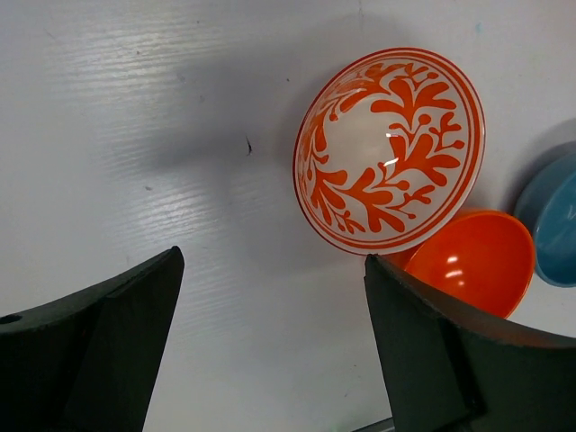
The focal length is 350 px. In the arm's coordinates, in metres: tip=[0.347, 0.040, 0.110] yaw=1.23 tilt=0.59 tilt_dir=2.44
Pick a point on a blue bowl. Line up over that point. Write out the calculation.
Blue bowl: pixel (544, 209)
Spot straight below the gripper: (245, 196)
Offset right in the picture ≈ 0.212 m
Offset up in the picture ≈ -0.010 m
Picture right, in the arm's axes = (cos(yaw), sin(yaw)) = (cos(1.23), sin(1.23)) = (0.334, 0.942)
Picture up, in the arm's axes = (-sin(yaw), cos(yaw)) = (-0.942, 0.334)
Move = offset right * picture right + offset up * picture up = 0.212 * (0.334, 0.942) + (-0.010) * (-0.942, 0.334) = (0.080, 0.196) m
Goal = tip + move = (0.347, 0.040) + (0.080, 0.196) = (0.427, 0.236) m
Length of the move = sqrt(0.080^2 + 0.196^2) = 0.212 m
Lined up to begin with (within 0.02 m)? 0.212 >= 0.02, so no
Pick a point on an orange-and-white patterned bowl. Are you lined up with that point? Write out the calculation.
Orange-and-white patterned bowl: pixel (389, 150)
Spot straight below the gripper: (245, 196)
Offset right in the picture ≈ 0.096 m
Offset up in the picture ≈ 0.032 m
Picture right, in the arm's axes = (cos(yaw), sin(yaw)) = (cos(1.23), sin(1.23)) = (0.334, 0.942)
Picture up, in the arm's axes = (-sin(yaw), cos(yaw)) = (-0.942, 0.334)
Move = offset right * picture right + offset up * picture up = 0.096 * (0.334, 0.942) + 0.032 * (-0.942, 0.334) = (0.002, 0.101) m
Goal = tip + move = (0.347, 0.040) + (0.002, 0.101) = (0.349, 0.141) m
Length of the move = sqrt(0.002^2 + 0.101^2) = 0.101 m
Lined up (within 0.02 m)? 0.101 >= 0.02, so no
